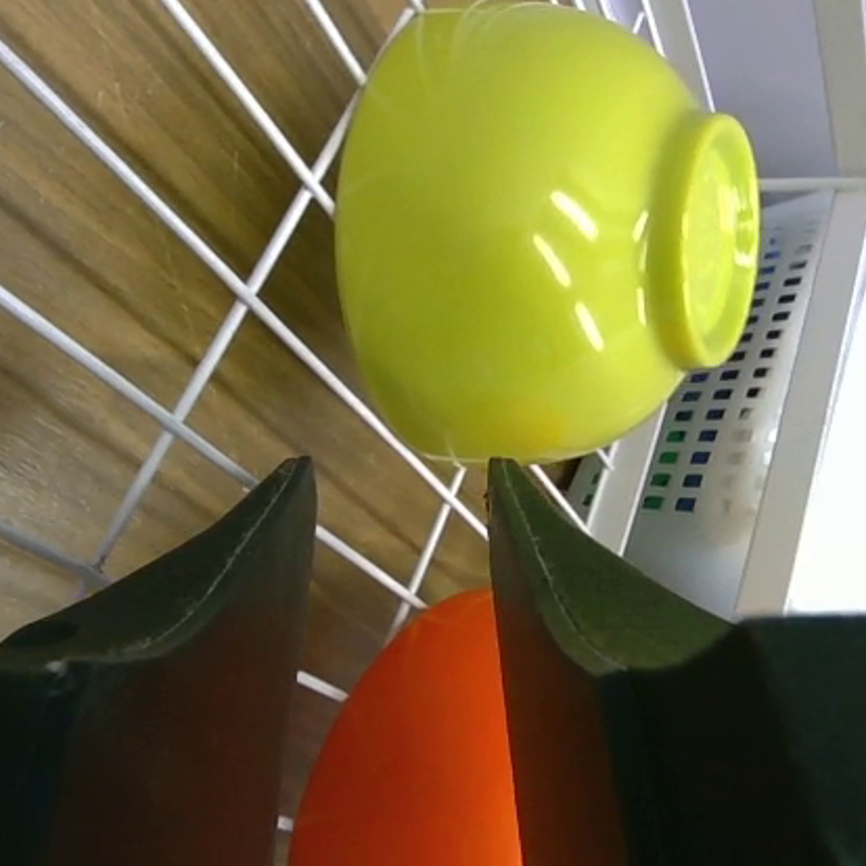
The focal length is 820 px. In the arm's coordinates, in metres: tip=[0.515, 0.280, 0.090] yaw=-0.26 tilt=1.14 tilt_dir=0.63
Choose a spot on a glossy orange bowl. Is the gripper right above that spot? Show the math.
Glossy orange bowl: at (408, 764)
Where the gripper would land: (166, 439)
Error right in the picture ≈ 0.013 m
Error up in the picture ≈ -0.064 m
Picture right, in the arm's axes = (cos(yaw), sin(yaw)) = (cos(-0.26), sin(-0.26)) = (0.966, -0.257)
Picture up, in the arm's axes = (-sin(yaw), cos(yaw)) = (0.257, 0.966)
Move = error right × picture right + error up × picture up = 0.013 × (0.966, -0.257) + (-0.064) × (0.257, 0.966) = (-0.004, -0.065) m
Goal = tip + move = (0.515, 0.280) + (-0.004, -0.065) = (0.511, 0.215) m
Distance to move = √((-0.004)² + (-0.065)²) = 0.065 m
Lined up (within 0.02 m)? 0.065 ≥ 0.02, so no
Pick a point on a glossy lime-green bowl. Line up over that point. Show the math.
Glossy lime-green bowl: at (521, 262)
Where the gripper would land: (166, 439)
Error right in the picture ≈ 0.017 m
Error up in the picture ≈ 0.039 m
Picture right, in the arm's axes = (cos(yaw), sin(yaw)) = (cos(-0.26), sin(-0.26)) = (0.966, -0.257)
Picture up, in the arm's axes = (-sin(yaw), cos(yaw)) = (0.257, 0.966)
Move = error right × picture right + error up × picture up = 0.017 × (0.966, -0.257) + 0.039 × (0.257, 0.966) = (0.026, 0.033) m
Goal = tip + move = (0.515, 0.280) + (0.026, 0.033) = (0.541, 0.313) m
Distance to move = √(0.026² + 0.033²) = 0.042 m
Lined up to begin with (within 0.02 m)? 0.042 ≥ 0.02, so no
